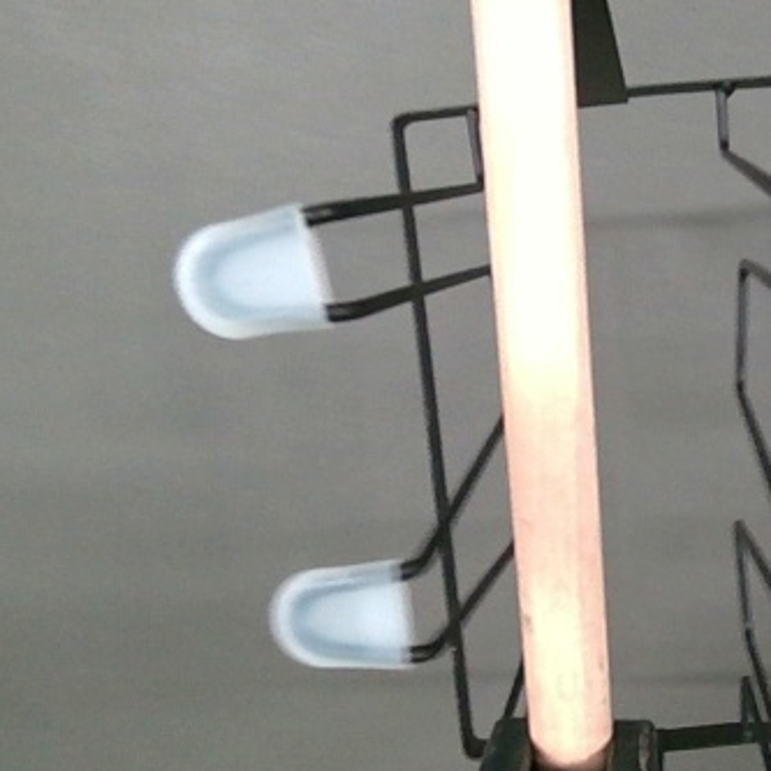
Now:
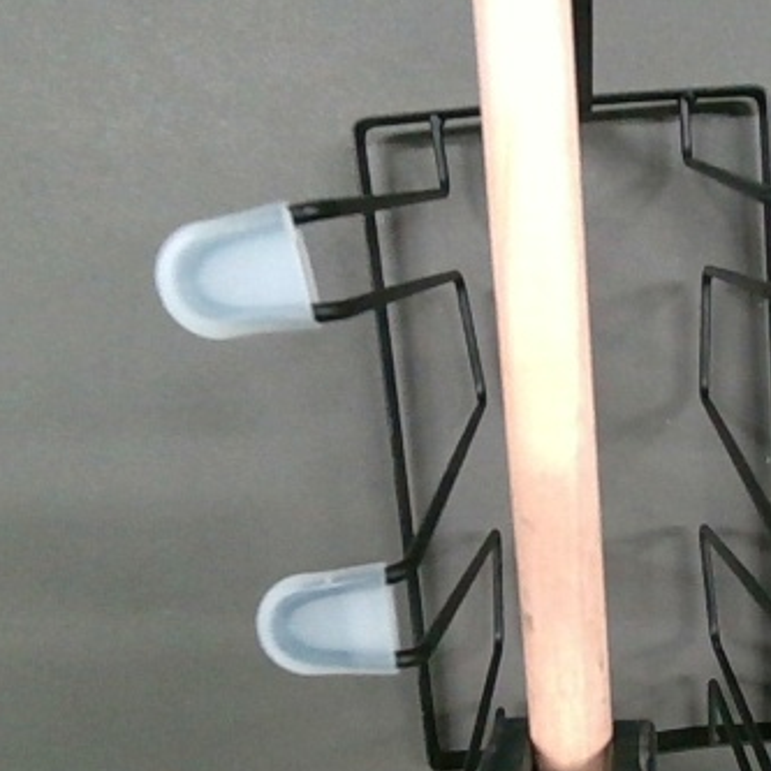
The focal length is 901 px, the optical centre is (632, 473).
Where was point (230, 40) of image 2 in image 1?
[643, 155]
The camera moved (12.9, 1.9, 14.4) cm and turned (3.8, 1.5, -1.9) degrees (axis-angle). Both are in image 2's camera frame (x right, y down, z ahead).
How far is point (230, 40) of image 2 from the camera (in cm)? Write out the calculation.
In image 1: (643, 155)
Lens distortion: small
With the camera's turn undone = (643, 155) rotated by (-3.8, -1.5, 1.9) degrees = (629, 221)
Shift in x = 629 − 230 = 399 px
Pixels from centre = 629 − 632 = -3 px
Depth = (focal length × move right − pixels from centre × move ahead) ÷ shift = (901 × 12.9 − (-3) × 14.4) ÷ 399 = (11622.9 − (-43.2)) ÷ 399 = 11666.1 ÷ 399 = 29.2 cm
